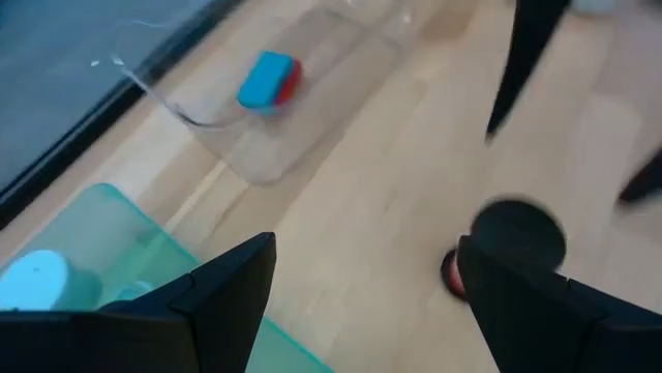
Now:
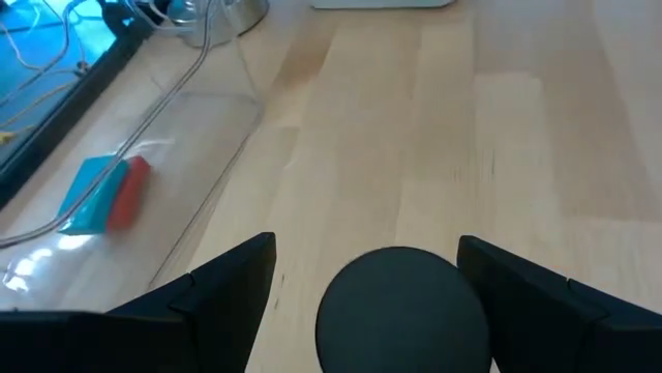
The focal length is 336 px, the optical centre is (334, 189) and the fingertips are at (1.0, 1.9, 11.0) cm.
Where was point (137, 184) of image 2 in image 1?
[294, 82]
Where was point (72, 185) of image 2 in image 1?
[255, 68]
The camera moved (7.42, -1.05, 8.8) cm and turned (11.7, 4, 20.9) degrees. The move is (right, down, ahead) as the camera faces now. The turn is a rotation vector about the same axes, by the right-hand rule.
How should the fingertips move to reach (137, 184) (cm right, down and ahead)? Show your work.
Same point in image 1: (294, 82)
Lens distortion: small
Without the rotation = (294, 82) rotated by (-11.7, -4, -20.9) degrees = (250, 176)
Disparity in x = 250 - 137 = 113 px
Pixels from centre = 250 - 334 = -84 px
Depth = (focal length · move right - pixels from centre · move ahead) / disparity = (336 · 7.42 - (-84) · 8.8) / 113 = (2493.12 - (-739.2)) / 113 = 3232.32 / 113 = 28.6 cm
Right of the camera = (x - centre x) · depth / focal length = (137 - 334) · 28.6 / 336 = -16.8 cm
Down from the camera = (y - centre y) · depth / focal length = (184 - 189) · 28.6 / 336 = -0.4 cm
From the fingertips = (right, down, depth) - fingertips = (-16.8, -0.4, 28.6) - (1.0, 1.9, 11.0) = (-17.8, -2.3, 17.6) cm
Would the fingertips close on that exact spot? no
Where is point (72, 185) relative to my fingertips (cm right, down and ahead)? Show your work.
Same point in image 1: (255, 68)
Lens distortion: small
Without the rotation = (255, 68) rotated by (-11.7, -4, -20.9) degrees = (209, 177)
Disparity in x = 209 - 72 = 137 px
Pixels from centre = 209 - 334 = -125 px
Depth = (focal length · move right - pixels from centre · move ahead) / disparity = (336 · 7.42 - (-125) · 8.8) / 137 = (2493.12 - (-1100)) / 137 = 3593.12 / 137 = 26.2 cm
Right of the camera ≈ -20.6 cm
Down from the camera ≈ -0.3 cm
From the fingertips = (right, down, depth) - fingertips = (-20.6, -0.3, 26.2) - (1.0, 1.9, 11.0) = (-21.6, -2.2, 15.2) cm
Would the fingertips close on that exact spot? no
